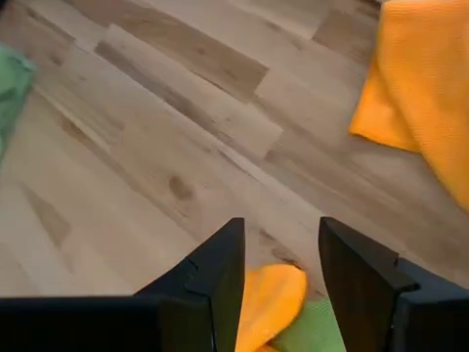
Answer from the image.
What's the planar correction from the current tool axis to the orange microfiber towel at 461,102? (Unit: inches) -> right by 5.8 and up by 1.0
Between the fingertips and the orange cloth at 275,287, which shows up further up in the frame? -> the fingertips
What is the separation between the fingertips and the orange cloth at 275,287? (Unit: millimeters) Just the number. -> 174
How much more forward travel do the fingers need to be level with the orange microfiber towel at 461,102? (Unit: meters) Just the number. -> 0.150
